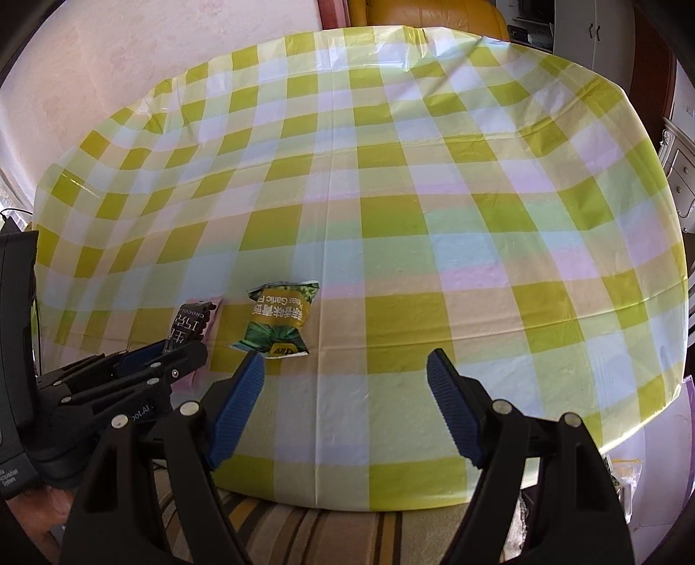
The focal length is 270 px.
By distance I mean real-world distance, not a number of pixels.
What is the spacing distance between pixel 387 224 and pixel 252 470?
214 millimetres

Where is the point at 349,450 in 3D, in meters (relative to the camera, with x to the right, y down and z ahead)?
(0.002, 0.093, 0.133)

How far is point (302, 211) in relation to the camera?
25.0 centimetres

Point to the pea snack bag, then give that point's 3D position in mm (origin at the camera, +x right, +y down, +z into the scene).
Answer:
[280, 321], at (-42, 22, 166)

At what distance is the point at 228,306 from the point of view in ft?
0.65

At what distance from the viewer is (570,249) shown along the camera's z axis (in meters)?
0.18

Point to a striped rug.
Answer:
(303, 534)

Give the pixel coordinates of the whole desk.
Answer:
[564, 173]

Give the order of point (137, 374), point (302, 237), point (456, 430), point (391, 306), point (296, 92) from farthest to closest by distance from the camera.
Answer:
point (296, 92)
point (302, 237)
point (391, 306)
point (137, 374)
point (456, 430)

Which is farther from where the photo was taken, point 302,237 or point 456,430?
point 302,237

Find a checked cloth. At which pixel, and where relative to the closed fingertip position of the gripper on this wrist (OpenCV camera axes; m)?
[413, 217], offset (0.058, -0.098, 0.097)

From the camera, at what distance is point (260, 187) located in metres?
0.29

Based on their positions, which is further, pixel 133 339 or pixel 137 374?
pixel 133 339

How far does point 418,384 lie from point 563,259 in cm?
17.5

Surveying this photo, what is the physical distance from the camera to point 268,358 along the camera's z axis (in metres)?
0.17

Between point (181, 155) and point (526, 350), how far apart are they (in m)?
0.55

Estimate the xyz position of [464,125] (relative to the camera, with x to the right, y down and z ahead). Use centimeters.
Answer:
(16.0, -21.7, 28.8)

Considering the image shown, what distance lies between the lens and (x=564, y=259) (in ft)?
0.59

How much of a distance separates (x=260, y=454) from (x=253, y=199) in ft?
0.82

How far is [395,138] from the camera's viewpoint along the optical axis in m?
0.31

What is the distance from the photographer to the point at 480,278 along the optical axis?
18.4 cm
